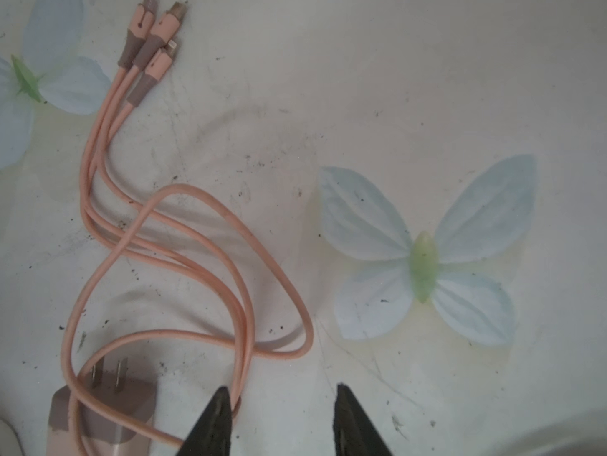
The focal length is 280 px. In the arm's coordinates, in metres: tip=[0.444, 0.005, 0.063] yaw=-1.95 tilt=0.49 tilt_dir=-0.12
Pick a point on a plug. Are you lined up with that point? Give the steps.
Plug: pixel (101, 428)
Going straight down, the gripper lands at: (292, 345)
Error right in the picture ≈ -0.086 m
Error up in the picture ≈ -0.030 m
Picture right, in the arm's axes = (cos(yaw), sin(yaw)) = (cos(-1.95), sin(-1.95)) = (-0.370, -0.929)
Picture up, in the arm's axes = (-sin(yaw), cos(yaw)) = (0.929, -0.370)
Move = error right × picture right + error up × picture up = -0.086 × (-0.370, -0.929) + (-0.030) × (0.929, -0.370) = (0.004, 0.091) m
New position = tip + move = (0.444, 0.005) + (0.004, 0.091) = (0.448, 0.096) m
Distance to move = √(0.004² + 0.091²) = 0.091 m
Lined up (within 0.02 m)? 0.091 ≥ 0.02, so no
